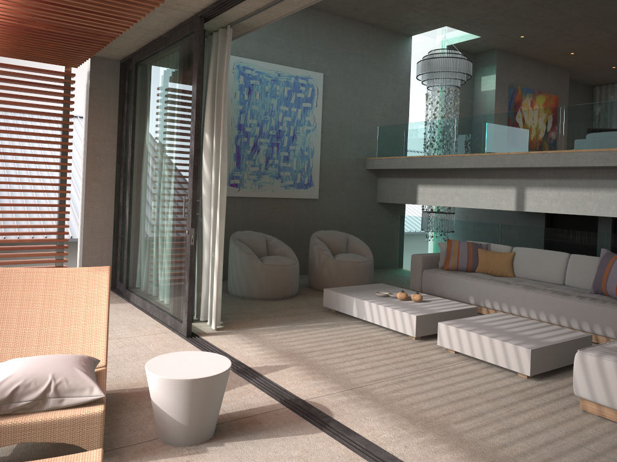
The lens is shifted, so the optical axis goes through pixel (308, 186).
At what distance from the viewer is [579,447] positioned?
298cm

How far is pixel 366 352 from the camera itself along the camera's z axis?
4565 mm

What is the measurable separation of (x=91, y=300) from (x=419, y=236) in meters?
6.71

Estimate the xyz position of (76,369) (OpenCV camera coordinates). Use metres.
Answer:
(-1.19, 0.94, 2.74)

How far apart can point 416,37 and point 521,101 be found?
2715mm

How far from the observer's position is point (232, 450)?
283 cm

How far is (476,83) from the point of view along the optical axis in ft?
35.7

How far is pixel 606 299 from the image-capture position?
533cm

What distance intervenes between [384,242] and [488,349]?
5297 mm

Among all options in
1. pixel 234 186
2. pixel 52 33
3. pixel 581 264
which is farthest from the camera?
pixel 234 186

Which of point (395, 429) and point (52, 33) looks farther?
point (52, 33)

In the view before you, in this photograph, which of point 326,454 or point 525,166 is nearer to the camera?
point 326,454

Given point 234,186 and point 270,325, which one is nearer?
point 270,325

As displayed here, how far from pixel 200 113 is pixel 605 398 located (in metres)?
4.11

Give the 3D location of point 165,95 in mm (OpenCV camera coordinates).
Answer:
(-1482, -945, 5516)

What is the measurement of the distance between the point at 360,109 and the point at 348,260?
10.1 ft

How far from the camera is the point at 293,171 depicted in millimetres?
8384

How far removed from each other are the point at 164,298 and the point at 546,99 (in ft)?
31.1

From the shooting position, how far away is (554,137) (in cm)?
668

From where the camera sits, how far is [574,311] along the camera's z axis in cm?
525

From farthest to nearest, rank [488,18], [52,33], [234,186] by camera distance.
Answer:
[488,18], [234,186], [52,33]

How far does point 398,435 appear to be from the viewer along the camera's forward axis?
9.97ft

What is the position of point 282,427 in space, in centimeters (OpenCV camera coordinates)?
(-15, 142, 312)
